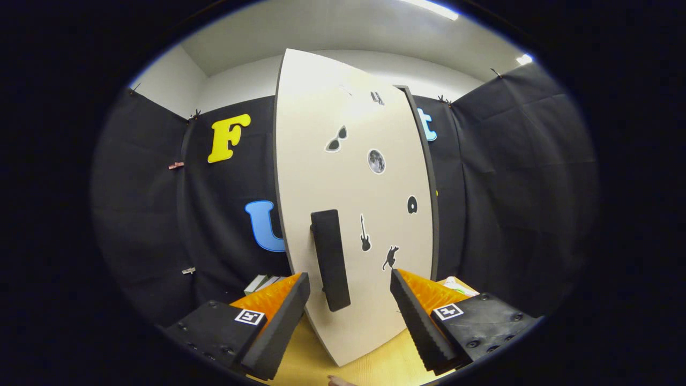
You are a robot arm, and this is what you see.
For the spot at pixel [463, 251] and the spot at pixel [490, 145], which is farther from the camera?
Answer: spot at pixel [463, 251]
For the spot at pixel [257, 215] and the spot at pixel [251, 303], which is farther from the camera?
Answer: spot at pixel [257, 215]
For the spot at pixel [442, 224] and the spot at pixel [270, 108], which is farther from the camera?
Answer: spot at pixel [442, 224]
